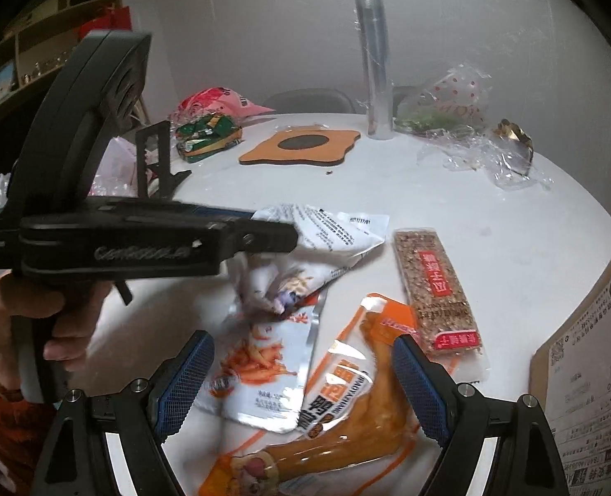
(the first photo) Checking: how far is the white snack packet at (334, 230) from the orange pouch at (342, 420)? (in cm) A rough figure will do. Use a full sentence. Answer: As the crow flies, the white snack packet at (334, 230) to the orange pouch at (342, 420) is 12 cm.
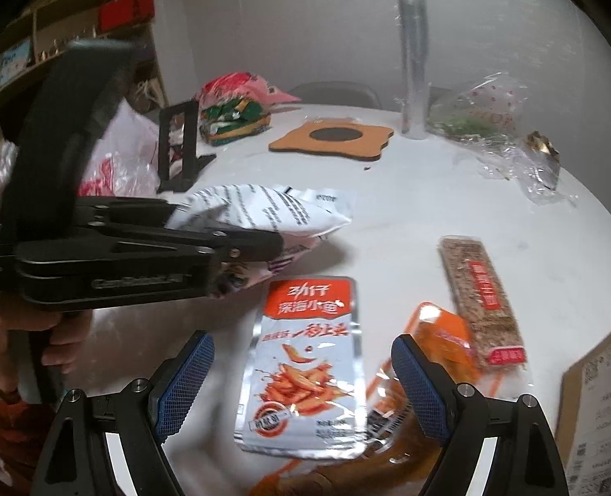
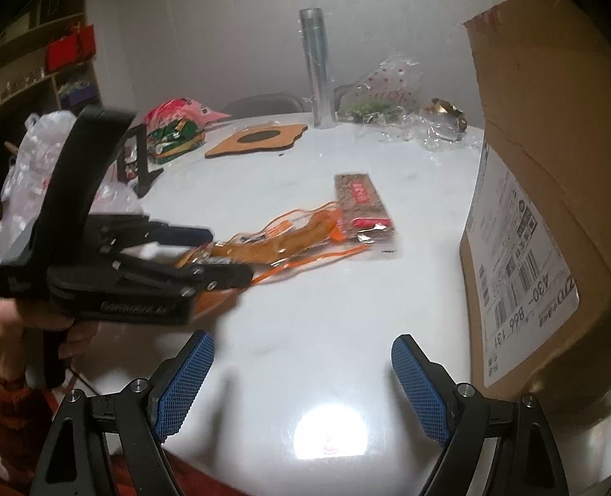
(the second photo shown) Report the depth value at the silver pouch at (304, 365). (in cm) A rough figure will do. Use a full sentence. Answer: From the lens, the silver pouch at (304, 365) is about 13 cm away.
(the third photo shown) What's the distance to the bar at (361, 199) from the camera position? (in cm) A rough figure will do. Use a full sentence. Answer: From the lens, the bar at (361, 199) is about 22 cm away.
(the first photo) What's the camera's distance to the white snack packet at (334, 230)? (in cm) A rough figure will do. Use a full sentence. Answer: The camera sees the white snack packet at (334, 230) at a depth of 18 cm.
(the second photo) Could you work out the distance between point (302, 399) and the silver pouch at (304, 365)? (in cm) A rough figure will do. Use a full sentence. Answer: A string stretched from point (302, 399) to the silver pouch at (304, 365) would measure 2 cm.
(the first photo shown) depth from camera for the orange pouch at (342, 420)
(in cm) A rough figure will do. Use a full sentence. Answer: The camera is separated from the orange pouch at (342, 420) by 11 cm.
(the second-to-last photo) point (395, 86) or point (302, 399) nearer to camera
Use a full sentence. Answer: Between point (302, 399) and point (395, 86), the nearer to the camera turns out to be point (302, 399).
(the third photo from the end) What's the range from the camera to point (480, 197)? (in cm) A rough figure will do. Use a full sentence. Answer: The distance from the camera to point (480, 197) is 26 cm.
